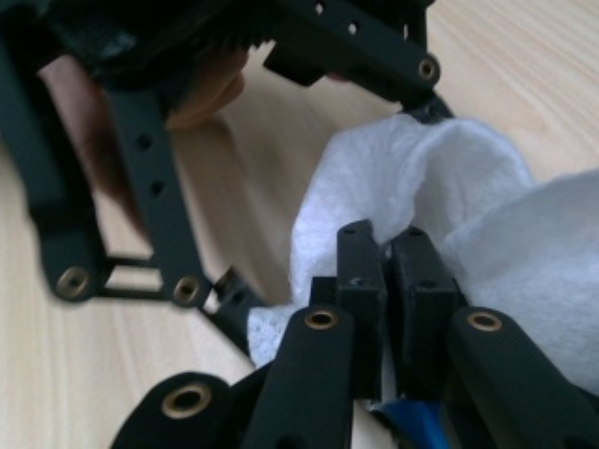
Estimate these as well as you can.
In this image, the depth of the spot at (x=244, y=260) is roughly 6 in.
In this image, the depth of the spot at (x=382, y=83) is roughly 4 in.
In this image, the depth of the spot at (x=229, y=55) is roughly 5 in.
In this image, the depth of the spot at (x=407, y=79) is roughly 4 in.
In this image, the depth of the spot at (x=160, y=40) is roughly 3 in.
